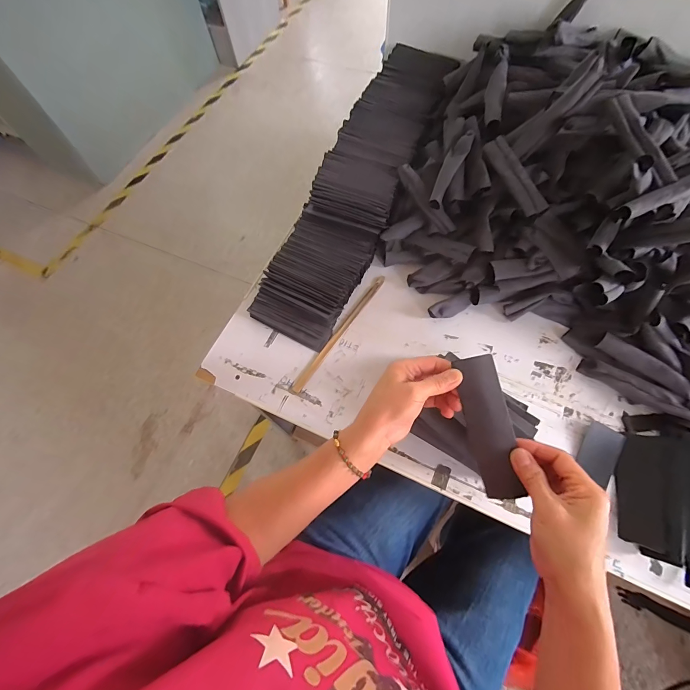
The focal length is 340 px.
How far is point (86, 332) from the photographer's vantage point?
1602 millimetres

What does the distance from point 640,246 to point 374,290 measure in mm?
410

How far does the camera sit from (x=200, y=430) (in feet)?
4.309

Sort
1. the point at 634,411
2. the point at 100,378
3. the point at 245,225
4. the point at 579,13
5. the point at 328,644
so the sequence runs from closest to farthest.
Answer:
the point at 328,644
the point at 634,411
the point at 579,13
the point at 100,378
the point at 245,225

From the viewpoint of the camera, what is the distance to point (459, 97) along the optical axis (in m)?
0.694

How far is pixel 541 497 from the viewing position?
31.6cm

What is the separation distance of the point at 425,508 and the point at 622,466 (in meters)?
0.297

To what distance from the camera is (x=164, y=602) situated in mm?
213

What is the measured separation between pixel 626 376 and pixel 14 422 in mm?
2075

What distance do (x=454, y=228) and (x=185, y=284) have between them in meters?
1.326

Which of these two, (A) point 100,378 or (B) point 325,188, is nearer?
(B) point 325,188

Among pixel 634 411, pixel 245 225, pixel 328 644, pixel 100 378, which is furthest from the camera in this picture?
pixel 245 225

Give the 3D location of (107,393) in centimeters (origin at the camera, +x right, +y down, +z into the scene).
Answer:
(-98.6, 20.2, 139.1)

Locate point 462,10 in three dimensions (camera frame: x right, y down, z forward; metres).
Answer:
(0.256, -0.731, 0.733)

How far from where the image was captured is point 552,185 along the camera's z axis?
0.560 m

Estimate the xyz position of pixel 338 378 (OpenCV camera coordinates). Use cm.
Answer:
(-1.0, 5.6, 56.7)

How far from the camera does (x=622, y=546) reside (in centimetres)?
46.1

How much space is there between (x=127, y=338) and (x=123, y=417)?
0.362m

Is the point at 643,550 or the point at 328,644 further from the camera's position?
the point at 643,550

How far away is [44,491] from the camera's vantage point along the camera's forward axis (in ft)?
4.129

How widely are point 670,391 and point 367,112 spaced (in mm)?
734

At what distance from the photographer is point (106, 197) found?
202.1 cm
